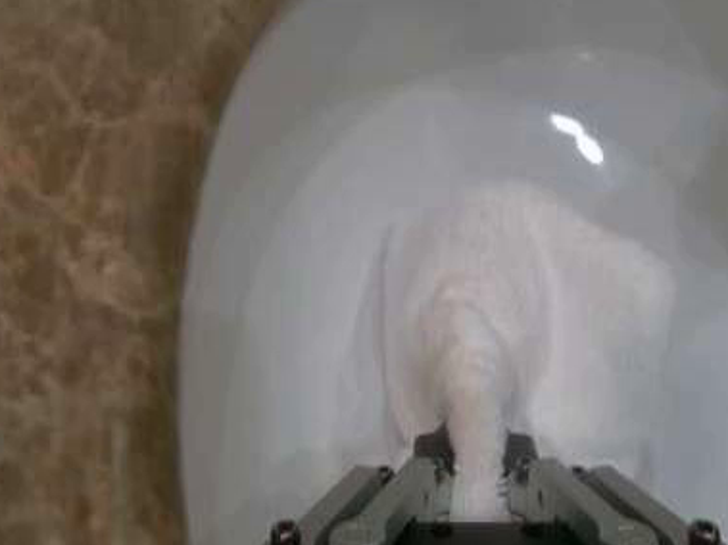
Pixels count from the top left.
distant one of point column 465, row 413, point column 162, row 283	point column 465, row 413
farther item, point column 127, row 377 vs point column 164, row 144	point column 164, row 144
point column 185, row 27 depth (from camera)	16.7 cm
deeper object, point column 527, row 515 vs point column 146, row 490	point column 527, row 515
